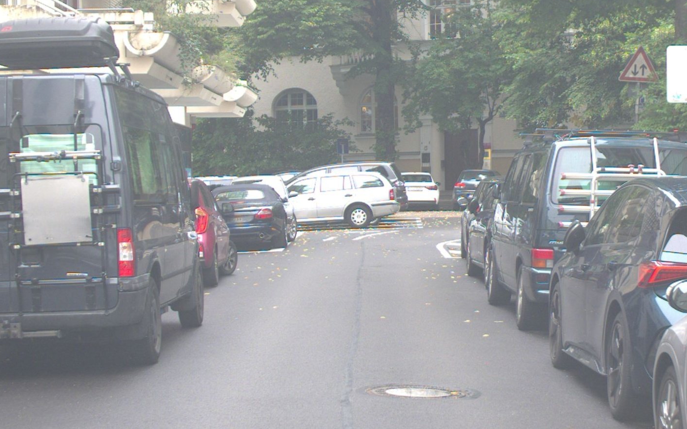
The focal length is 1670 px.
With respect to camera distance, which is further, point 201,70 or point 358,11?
point 358,11

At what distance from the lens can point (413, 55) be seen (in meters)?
70.1

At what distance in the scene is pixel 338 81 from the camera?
2864 inches

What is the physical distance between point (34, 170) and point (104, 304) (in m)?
1.14

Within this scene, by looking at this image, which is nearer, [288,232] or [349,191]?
[288,232]

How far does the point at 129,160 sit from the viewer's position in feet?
42.0

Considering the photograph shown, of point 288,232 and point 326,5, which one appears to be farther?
point 326,5

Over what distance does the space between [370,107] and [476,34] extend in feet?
19.9

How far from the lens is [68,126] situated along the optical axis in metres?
12.8

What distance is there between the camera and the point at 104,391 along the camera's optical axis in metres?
12.3

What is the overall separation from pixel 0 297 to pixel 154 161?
157 cm

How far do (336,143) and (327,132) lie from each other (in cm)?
55

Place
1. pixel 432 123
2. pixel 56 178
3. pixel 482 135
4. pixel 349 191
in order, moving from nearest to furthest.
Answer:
pixel 56 178, pixel 349 191, pixel 482 135, pixel 432 123

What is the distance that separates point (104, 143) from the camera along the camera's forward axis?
41.5 ft

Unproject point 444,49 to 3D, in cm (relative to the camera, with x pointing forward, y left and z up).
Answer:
(6931, -418, 679)

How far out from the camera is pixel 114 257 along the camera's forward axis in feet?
41.8

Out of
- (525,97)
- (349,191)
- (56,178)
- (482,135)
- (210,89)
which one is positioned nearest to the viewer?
(56,178)

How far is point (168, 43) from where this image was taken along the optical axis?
30.6 m

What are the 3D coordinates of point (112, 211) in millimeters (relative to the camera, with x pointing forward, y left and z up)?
(12521, 1725, 23)

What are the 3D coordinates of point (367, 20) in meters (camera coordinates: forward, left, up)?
(61.87, -0.90, 7.15)

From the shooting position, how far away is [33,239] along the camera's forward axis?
12.7 metres

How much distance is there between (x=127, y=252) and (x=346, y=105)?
6013 cm

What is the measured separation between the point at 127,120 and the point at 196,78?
882 inches
